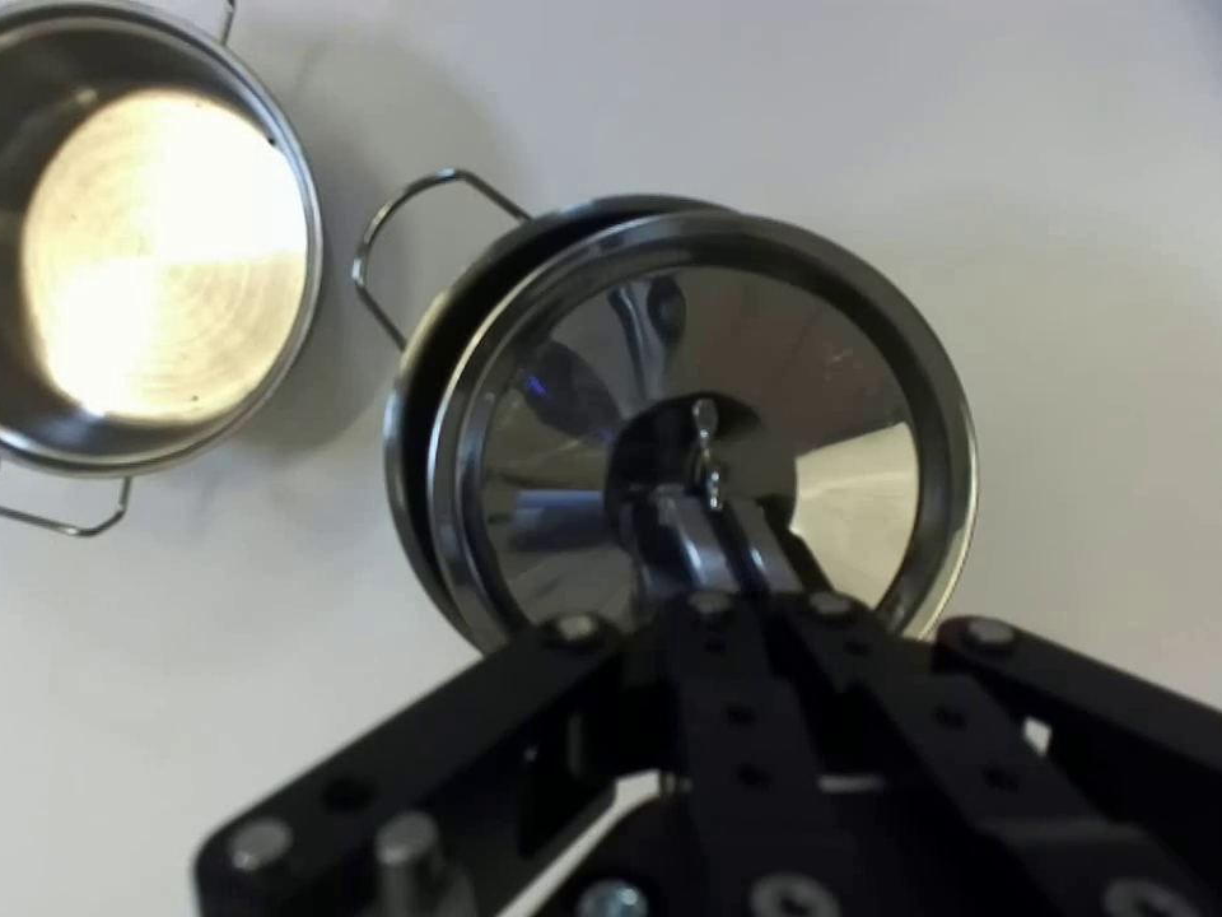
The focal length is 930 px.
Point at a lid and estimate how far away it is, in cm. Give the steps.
Location: (693, 310)
Opposite edges: (438, 422), (969, 421)
Size in pixels = sqrt((969 - 438)**2 + (422 - 421)**2) = 531 px
Real size ~ 9.9 cm
Distance from the camera = focal length * real size / size in pixels = 930 * 9.9 / 531 = 17.3 cm
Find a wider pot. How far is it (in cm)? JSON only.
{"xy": [93, 220], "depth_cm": 23.3}
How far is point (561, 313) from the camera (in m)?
0.175
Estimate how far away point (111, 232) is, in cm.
23.4
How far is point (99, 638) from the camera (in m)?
0.251
